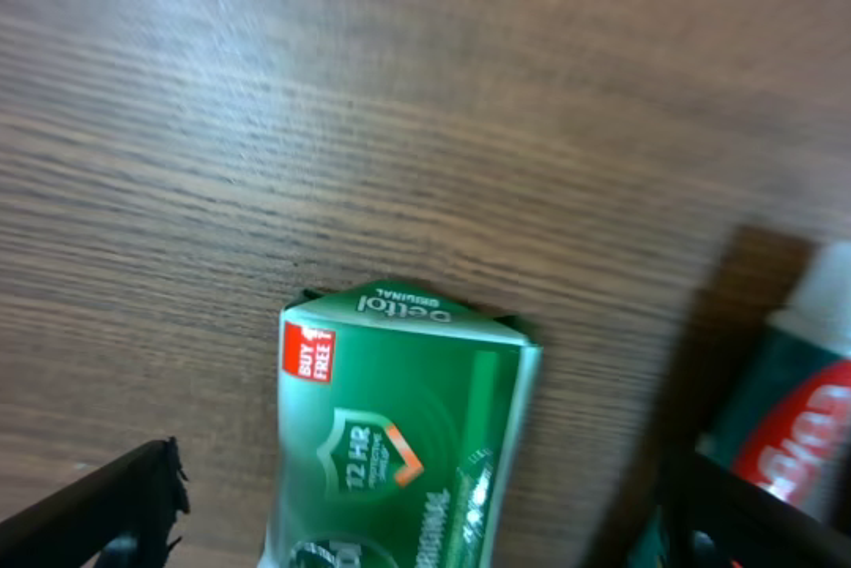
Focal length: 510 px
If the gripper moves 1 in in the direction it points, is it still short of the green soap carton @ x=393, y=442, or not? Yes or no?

no

